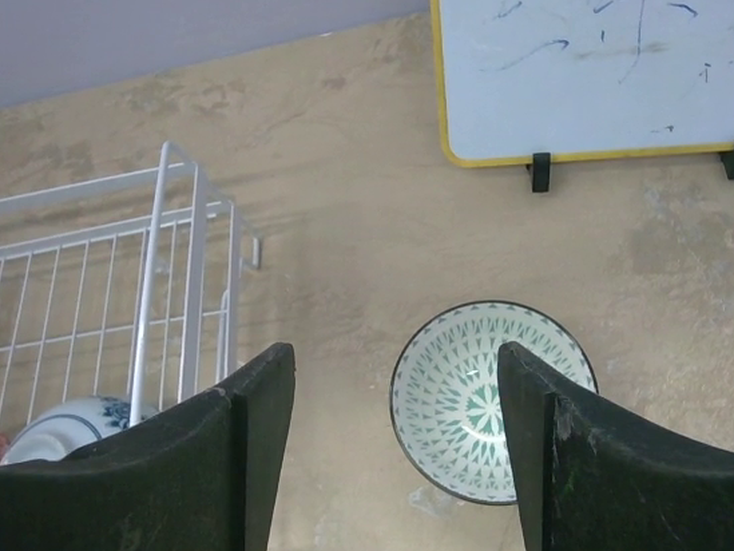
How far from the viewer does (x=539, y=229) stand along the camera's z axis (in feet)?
1.334

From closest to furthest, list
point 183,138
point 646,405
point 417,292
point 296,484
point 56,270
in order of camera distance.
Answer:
point 646,405 < point 296,484 < point 417,292 < point 56,270 < point 183,138

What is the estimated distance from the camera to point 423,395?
1.054ft

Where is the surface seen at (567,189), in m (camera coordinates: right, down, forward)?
(0.161, -0.069, 0.415)

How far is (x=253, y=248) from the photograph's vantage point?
0.458 m

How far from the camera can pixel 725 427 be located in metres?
0.321

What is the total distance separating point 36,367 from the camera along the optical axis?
0.461m

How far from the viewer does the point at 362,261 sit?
43.1 cm

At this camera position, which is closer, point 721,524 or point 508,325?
point 721,524

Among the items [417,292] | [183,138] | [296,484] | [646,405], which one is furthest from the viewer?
[183,138]

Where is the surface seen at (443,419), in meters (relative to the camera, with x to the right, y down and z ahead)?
(0.049, 0.092, 0.329)

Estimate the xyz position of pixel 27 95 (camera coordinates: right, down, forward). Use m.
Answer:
(-0.375, -0.198, 0.607)

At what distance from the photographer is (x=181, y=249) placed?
0.478 metres

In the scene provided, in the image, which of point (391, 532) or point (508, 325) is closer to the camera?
point (508, 325)

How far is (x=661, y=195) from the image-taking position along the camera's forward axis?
0.395 meters

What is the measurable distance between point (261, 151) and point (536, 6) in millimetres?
269

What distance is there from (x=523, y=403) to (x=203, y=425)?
0.224ft

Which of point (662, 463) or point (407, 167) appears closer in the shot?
point (662, 463)

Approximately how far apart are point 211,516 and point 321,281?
0.350 metres

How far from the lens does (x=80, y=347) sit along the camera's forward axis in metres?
0.461

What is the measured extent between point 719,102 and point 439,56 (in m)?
0.202

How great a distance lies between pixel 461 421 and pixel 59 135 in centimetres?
51.6

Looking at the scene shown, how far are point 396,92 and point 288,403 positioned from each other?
41.3cm
